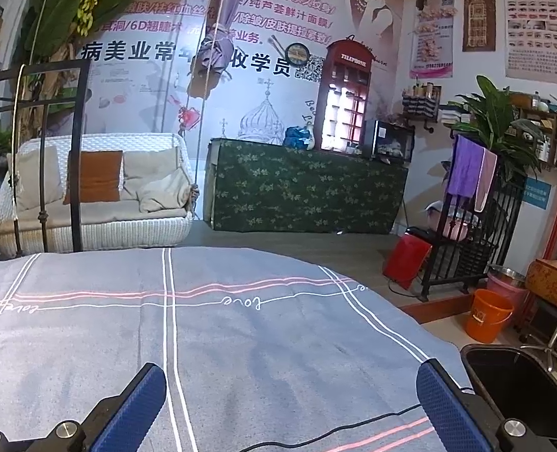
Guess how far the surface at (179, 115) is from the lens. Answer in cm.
245.1
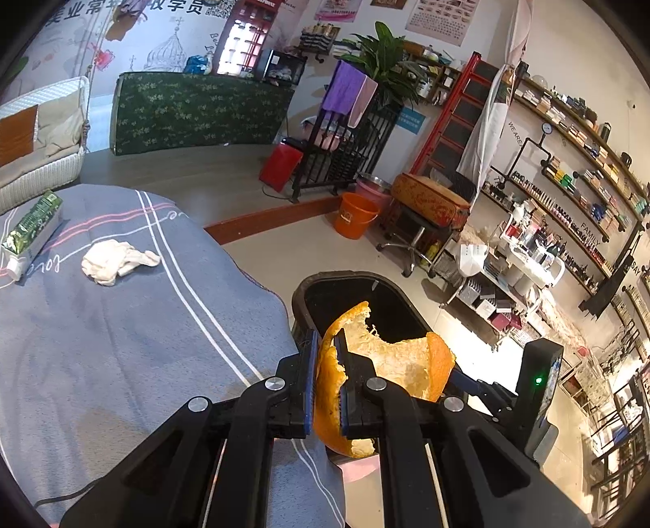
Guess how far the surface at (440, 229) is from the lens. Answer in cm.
139.0
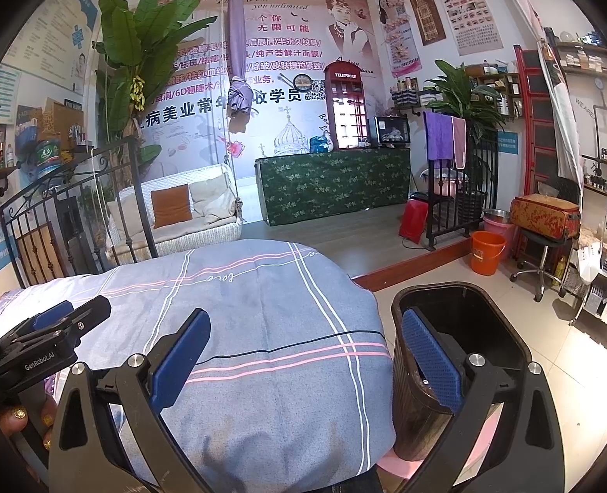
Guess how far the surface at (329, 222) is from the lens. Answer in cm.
242.2
